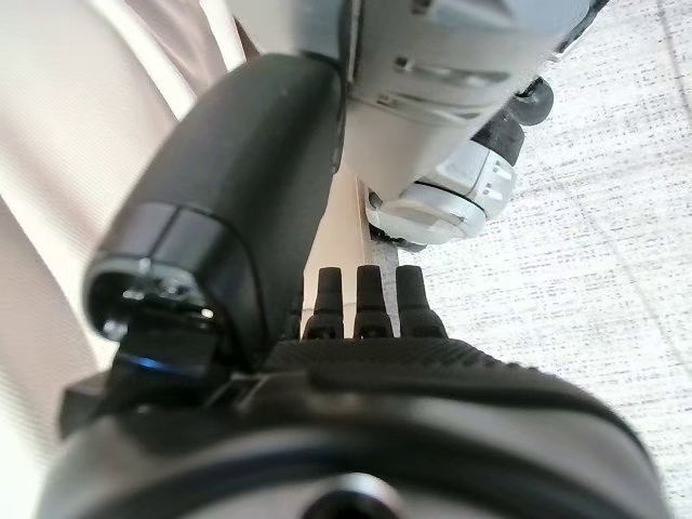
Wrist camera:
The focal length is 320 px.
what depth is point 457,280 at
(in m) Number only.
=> 0.598
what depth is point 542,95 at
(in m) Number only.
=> 0.543
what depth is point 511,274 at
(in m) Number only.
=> 0.577
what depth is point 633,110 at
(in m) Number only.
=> 0.540
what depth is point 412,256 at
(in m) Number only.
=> 0.620
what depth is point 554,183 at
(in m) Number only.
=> 0.567
